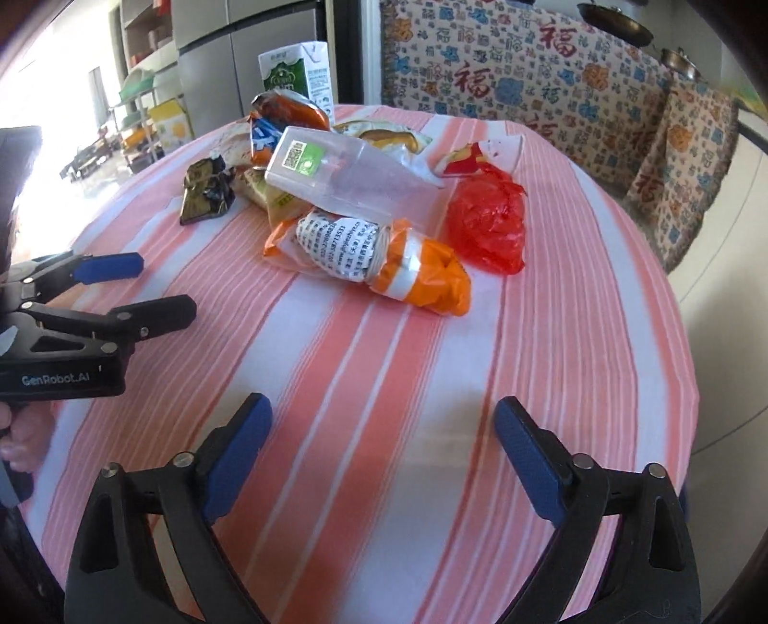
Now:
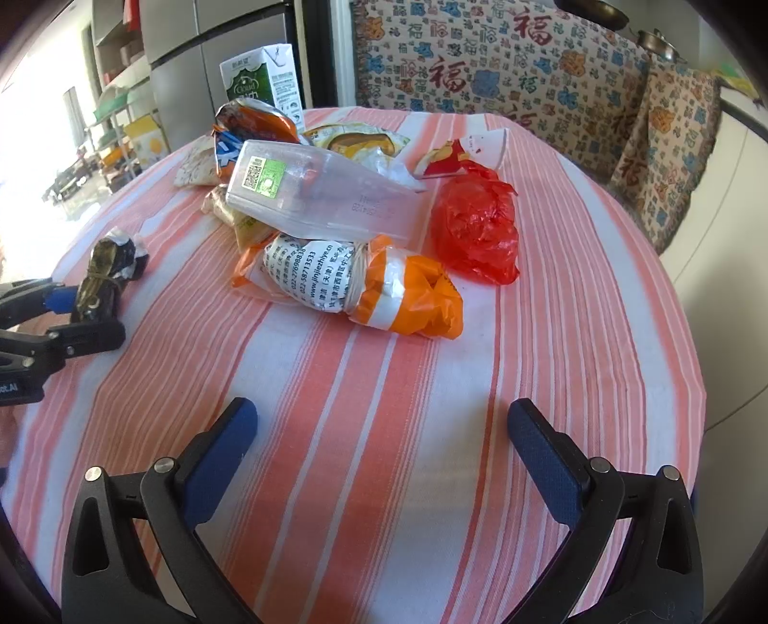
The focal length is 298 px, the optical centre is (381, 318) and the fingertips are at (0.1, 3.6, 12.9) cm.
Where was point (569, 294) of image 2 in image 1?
[570, 287]
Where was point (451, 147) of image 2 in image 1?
[470, 149]
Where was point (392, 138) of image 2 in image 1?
[416, 137]
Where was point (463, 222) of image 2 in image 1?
[476, 214]
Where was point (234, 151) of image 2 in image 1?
[269, 137]
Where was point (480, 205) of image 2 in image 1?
[492, 200]
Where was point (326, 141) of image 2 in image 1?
[356, 134]
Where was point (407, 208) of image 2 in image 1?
[426, 200]
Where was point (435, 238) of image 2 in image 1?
[450, 228]
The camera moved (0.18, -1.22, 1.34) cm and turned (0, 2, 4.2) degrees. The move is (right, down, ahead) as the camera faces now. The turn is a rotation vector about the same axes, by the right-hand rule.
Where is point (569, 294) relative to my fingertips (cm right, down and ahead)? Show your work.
In image 1: (570, 287)
Lens distortion: too large to triangulate
Depth by eye ≈ 13.5 cm
Right of the camera ≈ 10.0 cm
Down from the camera ≈ -1.3 cm
From the fingertips = (right, down, depth) − fingertips = (10.0, -1.3, 13.5) − (0.1, 3.6, 12.9) = (9.9, -4.9, 0.6) cm
Between the fingers? no
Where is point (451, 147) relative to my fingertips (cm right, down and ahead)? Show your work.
In image 1: (470, 149)
Lens distortion: too large to triangulate
Depth by eye ≈ 18.8 cm
Right of the camera ≈ 5.2 cm
Down from the camera ≈ -12.5 cm
From the fingertips = (right, down, depth) − fingertips = (5.2, -12.5, 18.8) − (0.1, 3.6, 12.9) = (5.1, -16.1, 5.9) cm
Between the fingers? no
